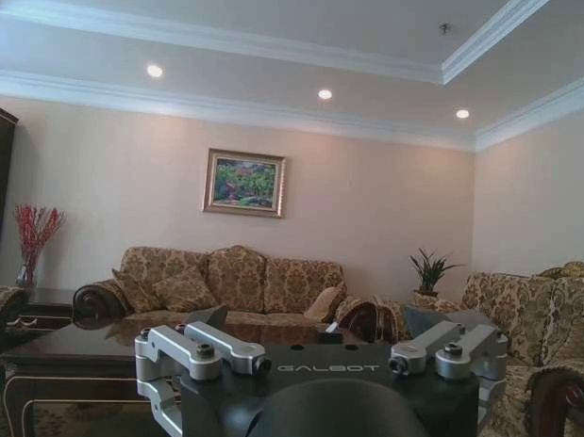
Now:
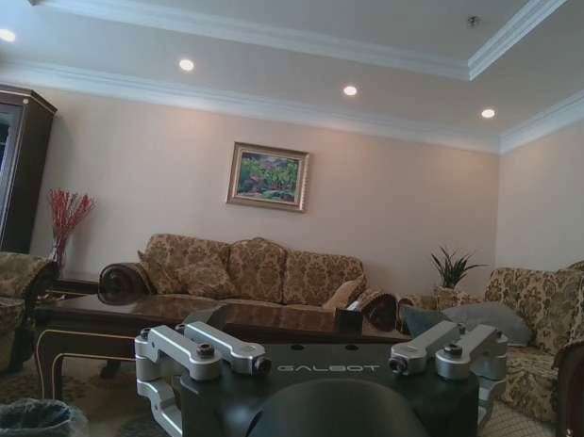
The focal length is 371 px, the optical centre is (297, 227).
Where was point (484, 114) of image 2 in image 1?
[459, 115]
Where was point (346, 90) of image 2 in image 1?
[321, 94]
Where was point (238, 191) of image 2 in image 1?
[214, 199]
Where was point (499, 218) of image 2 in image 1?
[475, 217]
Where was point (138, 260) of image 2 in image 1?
[113, 277]
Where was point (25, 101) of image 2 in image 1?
out of view
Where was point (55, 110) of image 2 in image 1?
[16, 120]
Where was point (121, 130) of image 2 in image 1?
[89, 139]
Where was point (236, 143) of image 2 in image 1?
[210, 150]
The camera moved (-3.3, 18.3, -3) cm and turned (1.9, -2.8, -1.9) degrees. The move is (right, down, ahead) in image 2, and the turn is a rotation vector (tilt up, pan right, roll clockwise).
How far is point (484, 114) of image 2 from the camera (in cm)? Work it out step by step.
Match in image 1: (459, 115)
Lens distortion: small
Without the rotation = (459, 115) rotated by (-1.9, 2.8, 1.9) degrees = (483, 132)
Shift in y = 132 − 114 = 18 px
Pixels from centre = 132 − 227 = -95 px
Depth = (focal length × move down − pixels from centre × move ahead) / shift = (371 × 18.3 − (-95) × (-3)) / 18 = (6789.3 − 285) / 18 = 6504.3 / 18 = 361.4 cm
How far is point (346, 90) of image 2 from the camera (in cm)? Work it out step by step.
Match in image 1: (321, 94)
Lens distortion: small
Without the rotation = (321, 94) rotated by (-1.9, 2.8, 1.9) degrees = (343, 108)
Shift in y = 108 − 90 = 18 px
Pixels from centre = 108 − 227 = -119 px
Depth = (focal length × move down − pixels from centre × move ahead) / shift = (371 × 18.3 − (-119) × (-3)) / 18 = (6789.3 − 357) / 18 = 6432.3 / 18 = 357.4 cm
